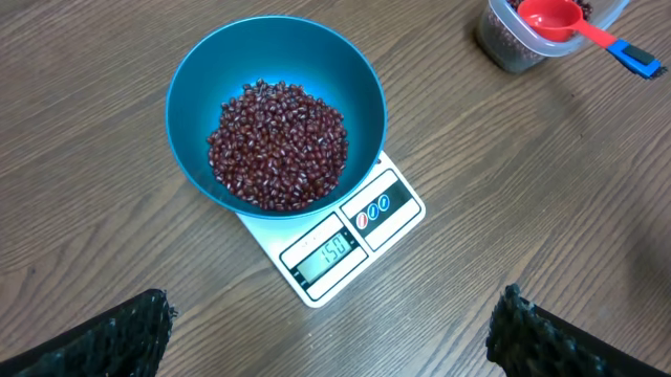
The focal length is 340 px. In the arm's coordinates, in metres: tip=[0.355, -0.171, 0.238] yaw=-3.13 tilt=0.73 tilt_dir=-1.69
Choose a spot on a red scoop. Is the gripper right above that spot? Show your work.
Red scoop: pixel (553, 16)
Going straight down, the gripper lands at: (307, 290)
Offset right in the image ≈ 0.267 m
Offset up in the image ≈ 0.300 m
Image right, in the arm's axes = (cos(yaw), sin(yaw)) = (cos(-3.13), sin(-3.13)) = (-1.000, -0.012)
Image up, in the arm's axes = (-sin(yaw), cos(yaw)) = (0.012, -1.000)
Move = offset right * image right + offset up * image up = 0.267 * (-1.000, -0.012) + 0.300 * (0.012, -1.000) = (-0.263, -0.303) m
Target = tip + move = (0.355, -0.171) + (-0.263, -0.303) = (0.092, -0.474) m
Distance to move = sqrt((-0.263)^2 + (-0.303)^2) = 0.401 m
Lined up (within 0.02 m)? 0.401 >= 0.02, so no
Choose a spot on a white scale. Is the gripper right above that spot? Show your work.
White scale: pixel (325, 245)
Going straight down, the gripper lands at: (307, 290)
Offset right in the image ≈ 0.016 m
Offset up in the image ≈ 0.041 m
Image right, in the arm's axes = (cos(yaw), sin(yaw)) = (cos(-3.13), sin(-3.13)) = (-1.000, -0.012)
Image up, in the arm's axes = (-sin(yaw), cos(yaw)) = (0.012, -1.000)
Move = offset right * image right + offset up * image up = 0.016 * (-1.000, -0.012) + 0.041 * (0.012, -1.000) = (-0.016, -0.041) m
Target = tip + move = (0.355, -0.171) + (-0.016, -0.041) = (0.339, -0.212) m
Distance to move = sqrt((-0.016)^2 + (-0.041)^2) = 0.044 m
Lined up (within 0.02 m)? 0.044 >= 0.02, so no
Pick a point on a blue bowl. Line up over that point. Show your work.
Blue bowl: pixel (271, 47)
Going straight down, the gripper lands at: (307, 290)
Offset right in the image ≈ -0.041 m
Offset up in the image ≈ 0.206 m
Image right, in the arm's axes = (cos(yaw), sin(yaw)) = (cos(-3.13), sin(-3.13)) = (-1.000, -0.012)
Image up, in the arm's axes = (-sin(yaw), cos(yaw)) = (0.012, -1.000)
Move = offset right * image right + offset up * image up = -0.041 * (-1.000, -0.012) + 0.206 * (0.012, -1.000) = (0.043, -0.206) m
Target = tip + move = (0.355, -0.171) + (0.043, -0.206) = (0.398, -0.377) m
Distance to move = sqrt(0.043^2 + (-0.206)^2) = 0.210 m
Lined up before the move (within 0.02 m)? 0.210 >= 0.02, so no
